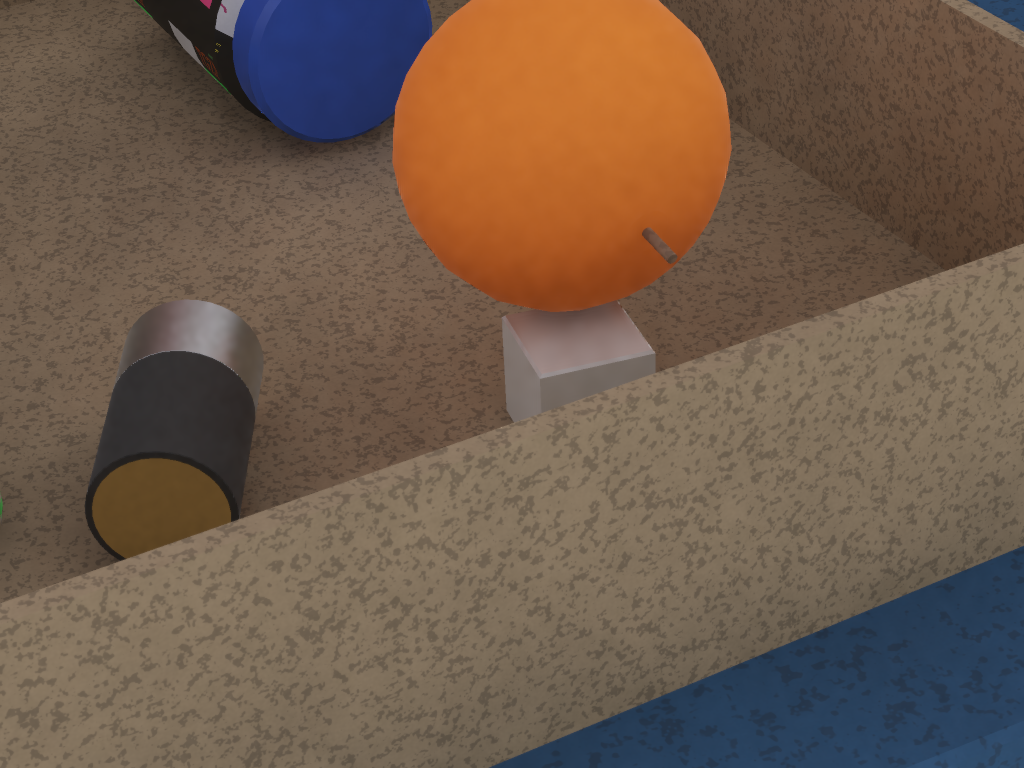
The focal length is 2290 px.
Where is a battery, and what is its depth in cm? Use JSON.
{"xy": [176, 429], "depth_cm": 48.8}
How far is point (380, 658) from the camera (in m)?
0.421
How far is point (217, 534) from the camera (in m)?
0.392
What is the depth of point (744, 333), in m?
0.569
